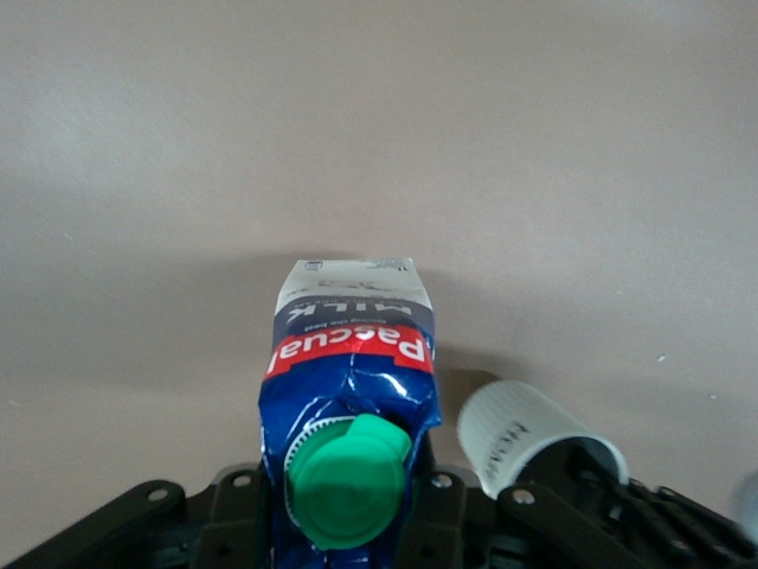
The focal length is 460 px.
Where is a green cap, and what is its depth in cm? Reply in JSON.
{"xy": [346, 474], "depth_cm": 11.2}
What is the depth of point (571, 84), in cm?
35.9
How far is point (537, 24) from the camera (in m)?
0.349
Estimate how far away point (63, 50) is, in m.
0.308
